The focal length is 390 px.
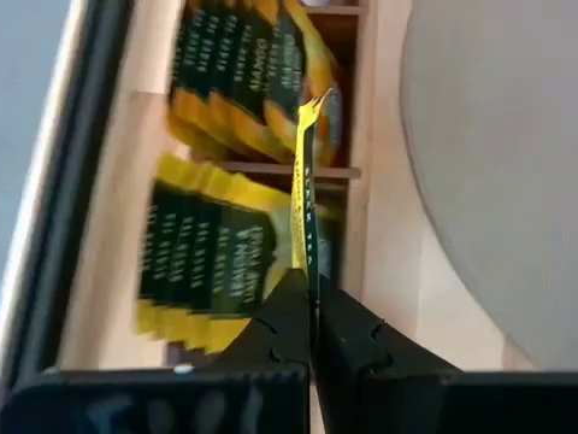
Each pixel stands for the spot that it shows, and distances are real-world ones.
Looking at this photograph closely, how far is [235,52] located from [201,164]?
45 millimetres

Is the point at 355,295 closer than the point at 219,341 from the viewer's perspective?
No

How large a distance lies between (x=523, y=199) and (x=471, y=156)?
0.035m

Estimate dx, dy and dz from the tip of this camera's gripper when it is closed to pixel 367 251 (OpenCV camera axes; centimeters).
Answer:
(3.5, -0.2, 9.8)

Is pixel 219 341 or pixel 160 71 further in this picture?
pixel 160 71

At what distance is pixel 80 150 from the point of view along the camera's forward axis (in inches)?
8.25

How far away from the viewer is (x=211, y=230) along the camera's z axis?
0.142 m

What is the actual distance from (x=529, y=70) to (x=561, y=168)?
0.057 meters

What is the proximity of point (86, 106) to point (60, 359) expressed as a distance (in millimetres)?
140

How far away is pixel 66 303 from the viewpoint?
207 mm

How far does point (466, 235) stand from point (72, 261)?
212 millimetres

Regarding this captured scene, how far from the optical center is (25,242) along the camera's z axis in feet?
0.655

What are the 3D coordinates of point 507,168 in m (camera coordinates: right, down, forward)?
(0.117, -0.026, 0.212)

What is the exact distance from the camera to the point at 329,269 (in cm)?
15.8

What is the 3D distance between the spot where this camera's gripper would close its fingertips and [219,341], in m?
0.045

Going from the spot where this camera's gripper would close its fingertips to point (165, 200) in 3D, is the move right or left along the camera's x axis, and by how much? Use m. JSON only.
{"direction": "left", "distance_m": 0.051}

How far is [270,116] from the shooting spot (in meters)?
0.150

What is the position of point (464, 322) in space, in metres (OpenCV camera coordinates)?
(0.089, 0.054, 0.200)

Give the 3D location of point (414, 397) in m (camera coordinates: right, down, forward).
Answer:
(0.014, 0.021, 0.045)

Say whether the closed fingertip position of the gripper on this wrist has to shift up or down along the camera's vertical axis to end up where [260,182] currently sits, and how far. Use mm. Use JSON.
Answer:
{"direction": "up", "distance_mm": 34}

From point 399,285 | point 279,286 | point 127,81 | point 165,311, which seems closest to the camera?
point 279,286

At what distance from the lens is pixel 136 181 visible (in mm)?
219

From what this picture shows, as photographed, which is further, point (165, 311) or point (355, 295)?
point (355, 295)

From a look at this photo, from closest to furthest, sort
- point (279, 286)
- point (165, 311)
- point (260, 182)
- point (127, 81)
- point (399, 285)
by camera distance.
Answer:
1. point (279, 286)
2. point (165, 311)
3. point (260, 182)
4. point (399, 285)
5. point (127, 81)

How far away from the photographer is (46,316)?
195 mm

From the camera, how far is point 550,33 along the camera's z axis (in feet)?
0.730
